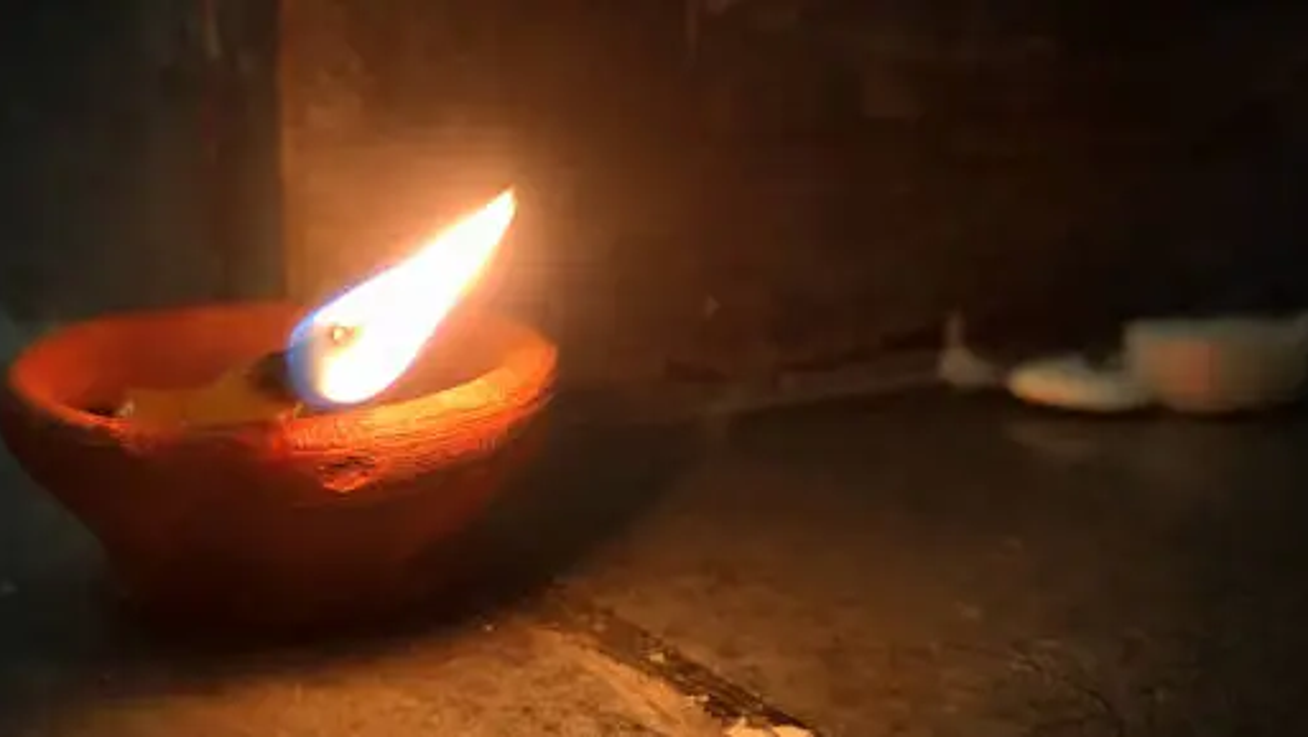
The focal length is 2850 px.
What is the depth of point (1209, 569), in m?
0.42
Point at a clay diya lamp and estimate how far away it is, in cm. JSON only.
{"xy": [286, 462], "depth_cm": 37.2}
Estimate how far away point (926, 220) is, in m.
0.53
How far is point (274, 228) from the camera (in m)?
0.48
